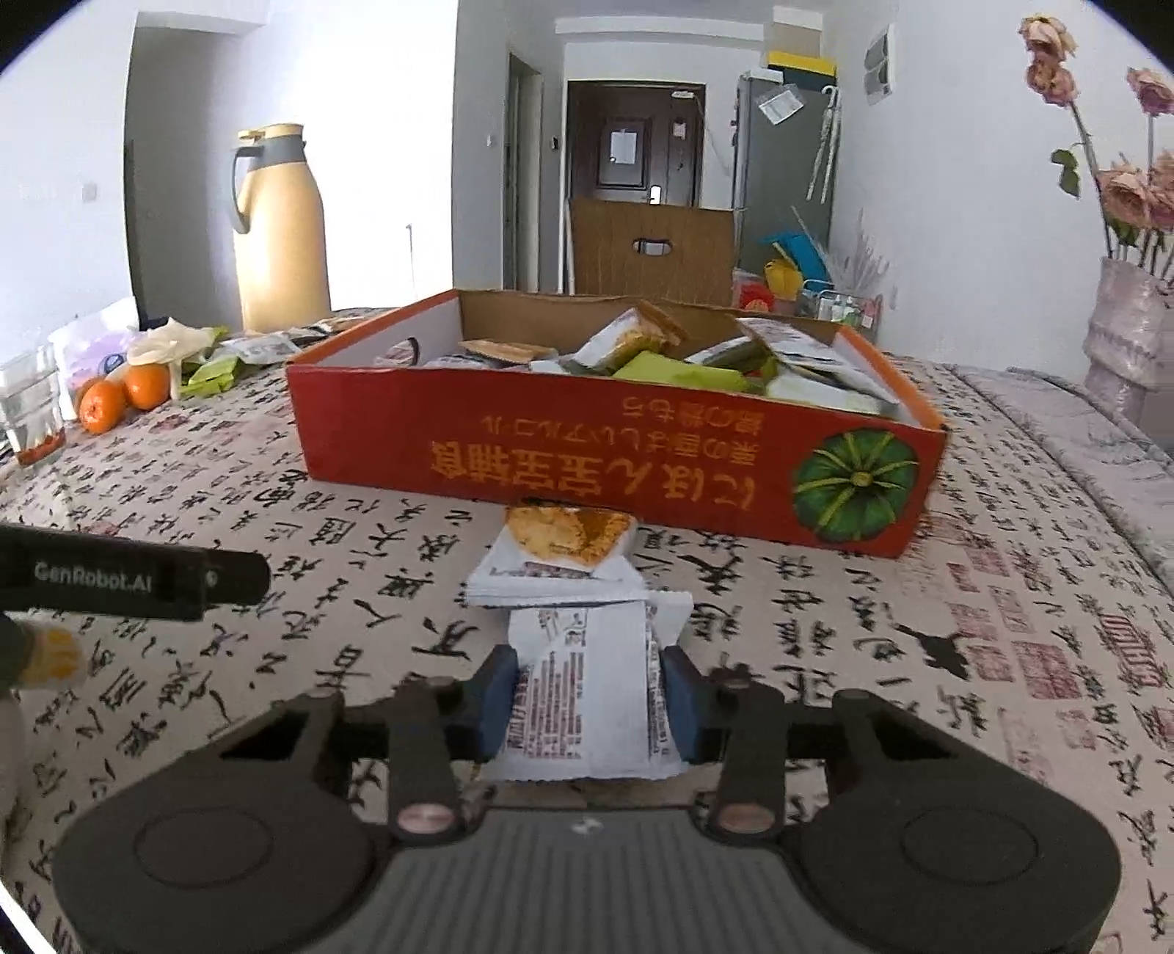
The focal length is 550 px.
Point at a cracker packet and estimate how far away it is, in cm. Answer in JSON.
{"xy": [642, 329], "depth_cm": 33.6}
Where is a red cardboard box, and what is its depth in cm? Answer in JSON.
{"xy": [739, 465], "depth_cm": 22.7}
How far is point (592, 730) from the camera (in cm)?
12.1
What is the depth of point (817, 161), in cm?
227.4
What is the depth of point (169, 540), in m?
0.231
